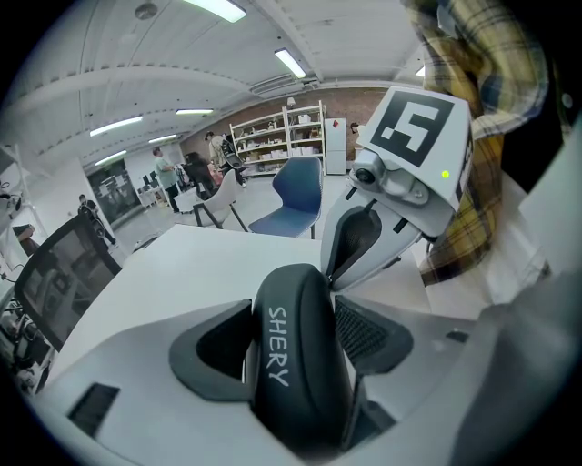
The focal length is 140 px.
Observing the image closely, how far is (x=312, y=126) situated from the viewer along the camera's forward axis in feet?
10.257

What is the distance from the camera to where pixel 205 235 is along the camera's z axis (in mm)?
294

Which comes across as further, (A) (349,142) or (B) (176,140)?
(B) (176,140)

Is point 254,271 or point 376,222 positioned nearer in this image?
point 376,222

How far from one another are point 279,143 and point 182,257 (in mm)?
4256

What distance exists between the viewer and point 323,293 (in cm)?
10.8

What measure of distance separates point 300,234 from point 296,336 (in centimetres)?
79.1

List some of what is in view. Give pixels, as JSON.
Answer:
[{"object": "glasses case", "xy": [296, 365]}]

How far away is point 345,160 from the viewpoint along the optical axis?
3.305m

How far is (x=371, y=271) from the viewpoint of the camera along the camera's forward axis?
0.361 ft

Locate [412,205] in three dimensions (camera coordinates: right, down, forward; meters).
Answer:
(0.095, -0.021, 0.088)

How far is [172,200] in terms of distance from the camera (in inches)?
130.89

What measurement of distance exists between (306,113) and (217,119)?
10.604ft

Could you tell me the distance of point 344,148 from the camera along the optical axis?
10.249 feet

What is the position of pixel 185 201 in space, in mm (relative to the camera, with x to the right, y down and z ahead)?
(-2409, -672, 2572)

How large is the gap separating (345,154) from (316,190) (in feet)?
10.249

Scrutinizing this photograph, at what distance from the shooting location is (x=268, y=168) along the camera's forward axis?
171.56 inches

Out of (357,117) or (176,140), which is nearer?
(357,117)
